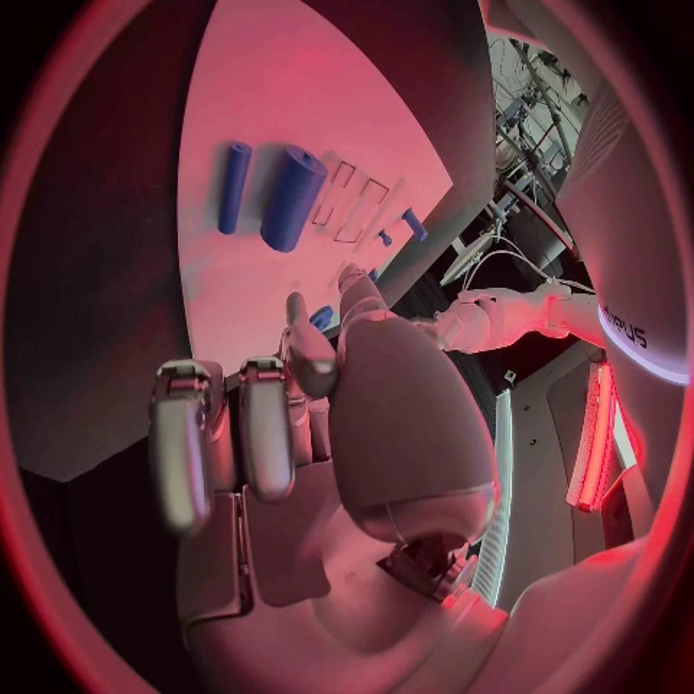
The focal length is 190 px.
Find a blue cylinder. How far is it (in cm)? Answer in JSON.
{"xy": [300, 177], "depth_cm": 10.5}
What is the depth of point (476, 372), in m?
2.20
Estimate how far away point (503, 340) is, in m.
0.35
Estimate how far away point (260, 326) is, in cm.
27.7
